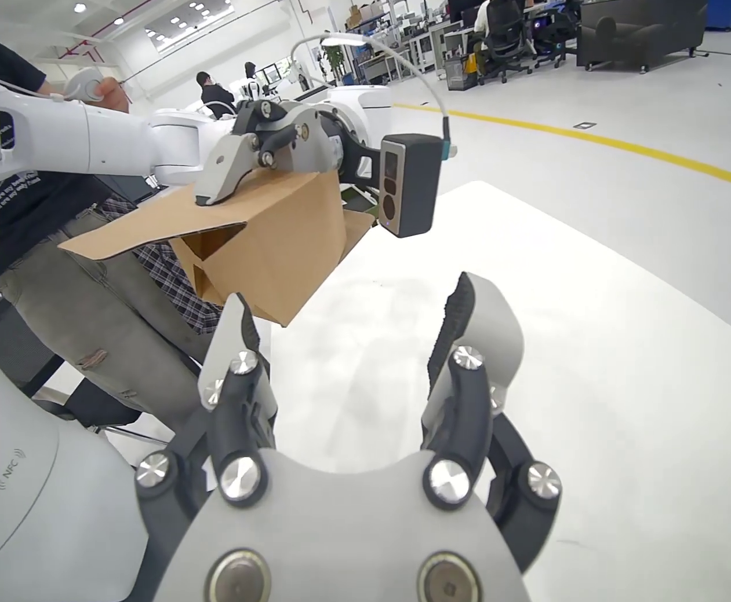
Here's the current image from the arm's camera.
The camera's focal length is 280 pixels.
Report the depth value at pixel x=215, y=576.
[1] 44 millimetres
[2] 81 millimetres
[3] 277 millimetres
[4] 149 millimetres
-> [1]
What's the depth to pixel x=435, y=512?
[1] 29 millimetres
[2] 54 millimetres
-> [2]
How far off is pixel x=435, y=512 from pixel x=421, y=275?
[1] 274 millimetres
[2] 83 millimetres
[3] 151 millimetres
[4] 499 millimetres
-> [4]
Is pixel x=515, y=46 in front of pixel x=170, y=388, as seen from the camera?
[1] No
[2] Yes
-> [1]
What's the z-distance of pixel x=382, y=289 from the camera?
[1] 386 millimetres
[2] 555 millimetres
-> [2]
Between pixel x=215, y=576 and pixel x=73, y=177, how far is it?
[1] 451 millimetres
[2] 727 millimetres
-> [2]
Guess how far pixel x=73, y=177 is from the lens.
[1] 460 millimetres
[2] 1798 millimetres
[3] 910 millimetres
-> [1]
